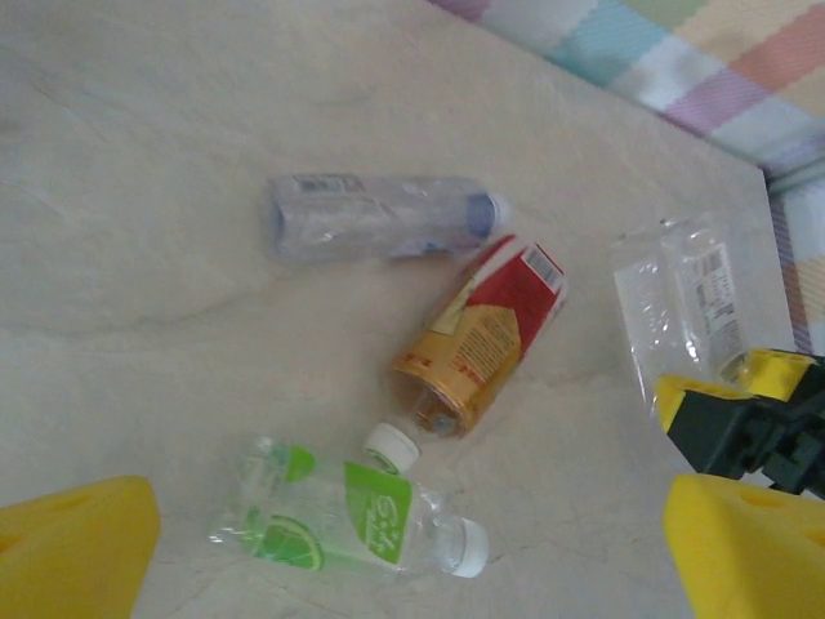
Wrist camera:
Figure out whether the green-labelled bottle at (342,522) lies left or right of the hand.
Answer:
left
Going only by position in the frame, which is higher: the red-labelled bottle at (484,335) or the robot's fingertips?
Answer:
the red-labelled bottle at (484,335)
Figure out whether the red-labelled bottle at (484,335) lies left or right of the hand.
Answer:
right
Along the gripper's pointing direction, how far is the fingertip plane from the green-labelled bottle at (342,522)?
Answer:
0.11 meters
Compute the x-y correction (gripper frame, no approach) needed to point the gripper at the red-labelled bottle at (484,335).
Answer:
right by 0.05 meters, then down by 0.08 meters
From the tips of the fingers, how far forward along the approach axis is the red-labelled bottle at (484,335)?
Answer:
0.21 meters
